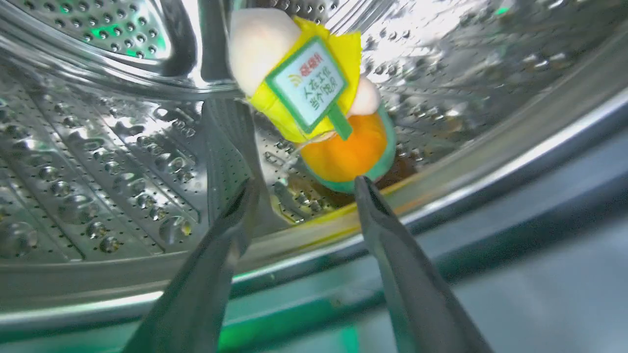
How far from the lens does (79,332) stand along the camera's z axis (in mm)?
89

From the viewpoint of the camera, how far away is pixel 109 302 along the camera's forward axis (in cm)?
9.3

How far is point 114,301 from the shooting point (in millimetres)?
94

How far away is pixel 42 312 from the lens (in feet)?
0.279

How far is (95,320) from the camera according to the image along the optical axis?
92 mm
